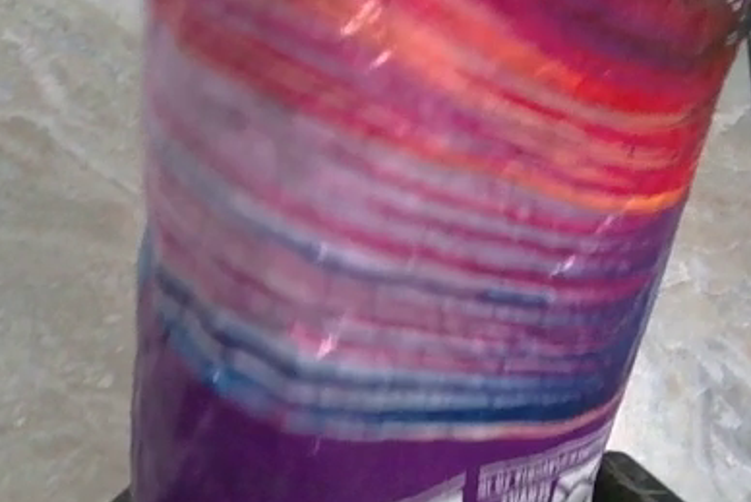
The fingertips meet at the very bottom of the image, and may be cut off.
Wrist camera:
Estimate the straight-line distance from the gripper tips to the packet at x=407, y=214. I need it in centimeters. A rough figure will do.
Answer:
About 5 centimeters
